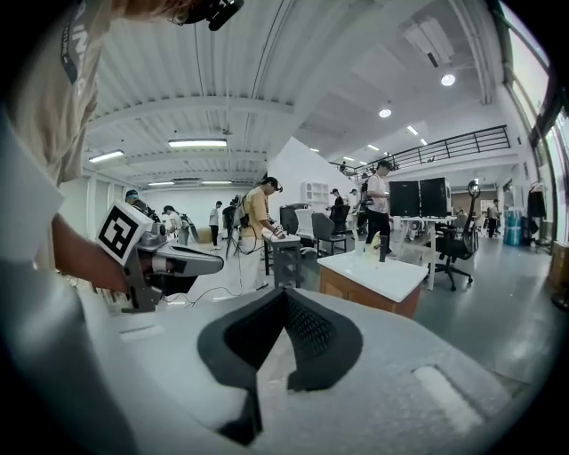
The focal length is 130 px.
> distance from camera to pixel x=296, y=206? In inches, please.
Its depth is about 112.4 inches.
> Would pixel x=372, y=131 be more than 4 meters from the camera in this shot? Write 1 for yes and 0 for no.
1
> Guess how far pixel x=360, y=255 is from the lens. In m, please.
Close to 0.928 meters.
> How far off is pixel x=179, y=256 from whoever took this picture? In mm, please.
About 157 millimeters.
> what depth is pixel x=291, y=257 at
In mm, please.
Roughly 2045 millimeters from the viewpoint.
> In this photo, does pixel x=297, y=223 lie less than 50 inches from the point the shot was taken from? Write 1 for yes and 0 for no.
0
